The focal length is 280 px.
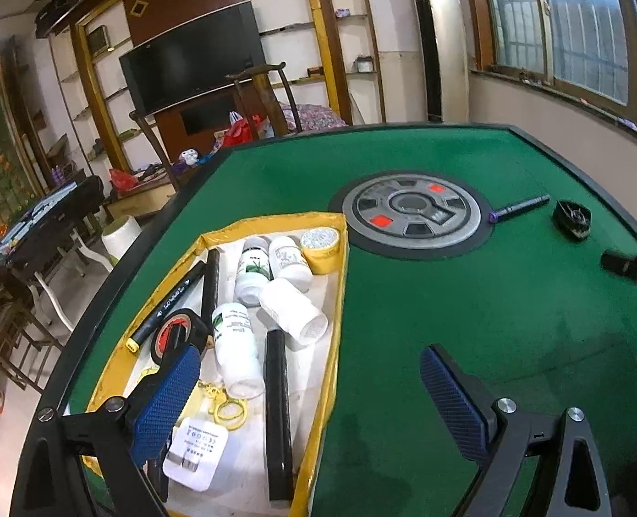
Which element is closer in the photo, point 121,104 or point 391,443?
point 391,443

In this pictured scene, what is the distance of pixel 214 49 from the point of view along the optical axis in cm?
161.0

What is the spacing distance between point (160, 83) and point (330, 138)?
6.848 feet

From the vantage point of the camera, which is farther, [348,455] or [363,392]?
[363,392]

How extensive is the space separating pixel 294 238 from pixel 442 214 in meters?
0.192

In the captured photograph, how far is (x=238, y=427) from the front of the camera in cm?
16.9

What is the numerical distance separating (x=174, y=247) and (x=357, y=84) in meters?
2.132

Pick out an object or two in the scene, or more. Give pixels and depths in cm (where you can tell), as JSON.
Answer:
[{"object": "white plug", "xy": [195, 450], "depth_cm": 13.4}, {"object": "yellow-rimmed tray", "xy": [340, 279]}, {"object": "pen", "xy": [518, 208], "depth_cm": 30.6}, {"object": "grey round control panel", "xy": [414, 217], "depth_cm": 33.9}, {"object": "tape roll", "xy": [176, 329], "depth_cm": 20.8}]

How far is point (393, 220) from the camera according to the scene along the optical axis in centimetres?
33.9

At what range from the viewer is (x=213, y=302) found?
0.262 meters

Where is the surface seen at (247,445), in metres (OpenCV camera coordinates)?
(-0.048, 0.129, 0.158)

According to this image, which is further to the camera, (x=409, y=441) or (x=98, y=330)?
(x=98, y=330)

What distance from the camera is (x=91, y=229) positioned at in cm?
204.7

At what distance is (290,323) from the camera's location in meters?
0.211

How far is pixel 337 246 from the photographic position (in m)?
0.267

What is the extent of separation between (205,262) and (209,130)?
2.305 meters

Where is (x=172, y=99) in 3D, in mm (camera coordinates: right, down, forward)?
(-1219, -1357, 1864)

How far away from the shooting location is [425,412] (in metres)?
0.163
